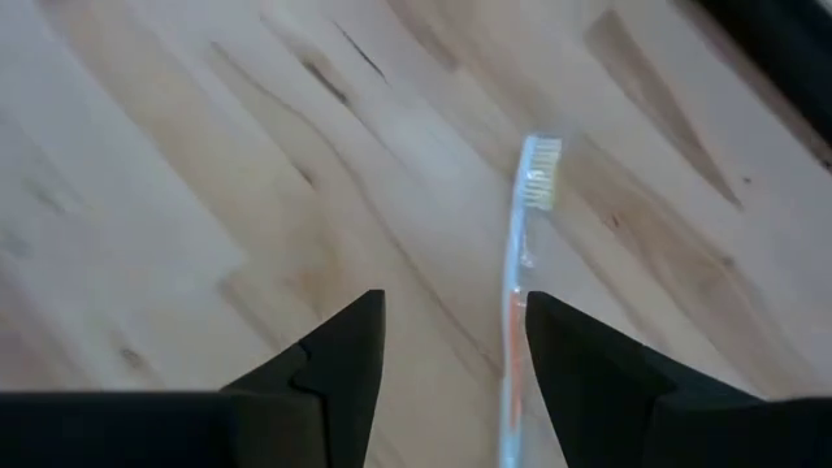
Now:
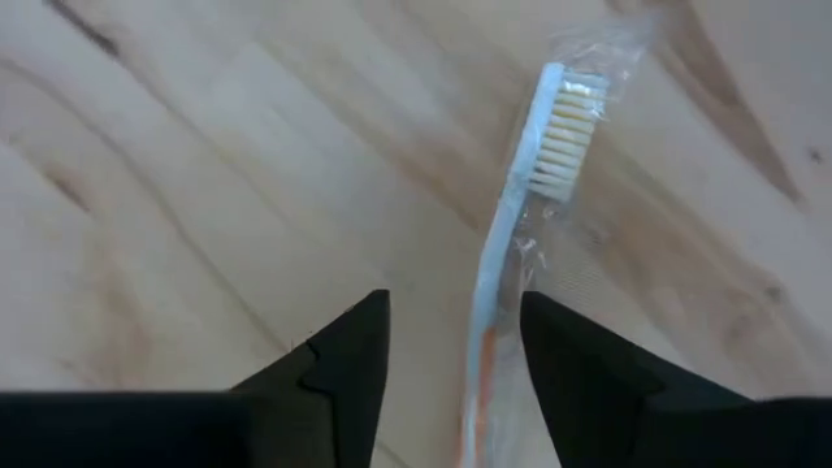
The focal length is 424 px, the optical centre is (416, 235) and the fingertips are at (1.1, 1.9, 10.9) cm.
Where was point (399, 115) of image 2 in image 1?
[500, 144]
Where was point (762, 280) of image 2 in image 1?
[720, 252]
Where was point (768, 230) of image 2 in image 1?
[721, 222]
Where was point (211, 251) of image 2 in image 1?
[386, 218]
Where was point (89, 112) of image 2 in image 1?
[325, 133]
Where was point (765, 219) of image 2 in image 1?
[718, 215]
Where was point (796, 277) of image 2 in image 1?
[741, 252]
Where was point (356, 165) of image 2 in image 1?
[475, 171]
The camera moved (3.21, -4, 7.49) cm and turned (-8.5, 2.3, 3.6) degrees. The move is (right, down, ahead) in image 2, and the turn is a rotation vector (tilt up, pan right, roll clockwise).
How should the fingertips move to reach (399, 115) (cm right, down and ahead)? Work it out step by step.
Same point in image 1: (500, 144)
Lens distortion: small
Corrected for the turn = (500, 144) rotated by (8.5, -2.3, -3.6) degrees = (478, 72)
Shift in x = 478 - 399 = 79 px
Pixels from centre = 478 - 416 = 62 px
Depth = (focal length * move right - pixels from centre * move ahead) / shift = (424 * 3.21 - 62 * 7.49) / 79 = (1361.04 - 464.38) / 79 = 896.66 / 79 = 11.4 cm
Right of the camera = (x - centre x) * depth / focal length = (399 - 416) * 11.4 / 424 = -0.5 cm
Down from the camera = (y - centre y) * depth / focal length = (115 - 235) * 11.4 / 424 = -3.2 cm
From the fingertips = (right, down, depth) - fingertips = (-0.5, -3.2, 11.4) - (1.1, 1.9, 10.9) = (-1.6, -5.1, 0.5) cm
Between the fingers? no
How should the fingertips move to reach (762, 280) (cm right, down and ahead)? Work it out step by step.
Same point in image 1: (720, 252)
Lens distortion: small
Corrected for the turn = (720, 252) rotated by (8.5, -2.3, -3.6) degrees = (696, 171)
Shift in y = 171 - 280 = -109 px
Pixels from centre = 171 - 235 = -64 px
Depth = (focal length * move down - pixels from centre * move ahead) / shift = (424 * (-4) - (-64) * 7.49) / (-109) = (-1696 - (-479.36)) / (-109) = -1216.64 / (-109) = 11.2 cm
Right of the camera: about 9.3 cm
Down from the camera: about 1.2 cm
From the fingertips = (right, down, depth) - fingertips = (9.3, 1.2, 11.2) - (1.1, 1.9, 10.9) = (8.2, -0.7, 0.3) cm
Between the fingers? no
